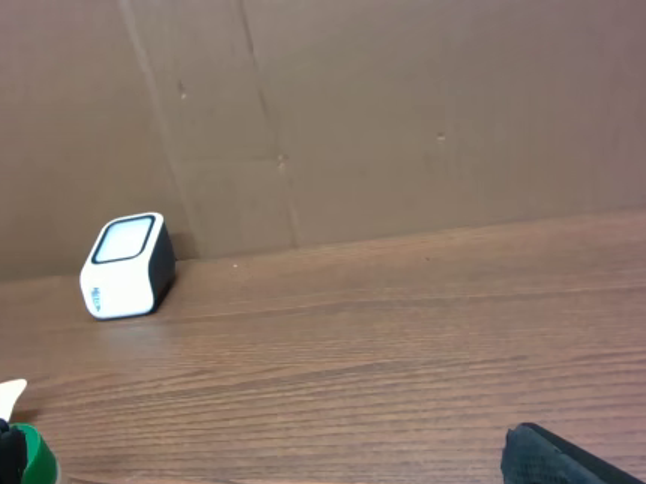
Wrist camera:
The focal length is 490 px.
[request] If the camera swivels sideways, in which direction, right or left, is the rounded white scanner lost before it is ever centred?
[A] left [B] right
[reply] B
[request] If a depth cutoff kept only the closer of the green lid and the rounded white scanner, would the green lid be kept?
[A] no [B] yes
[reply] B
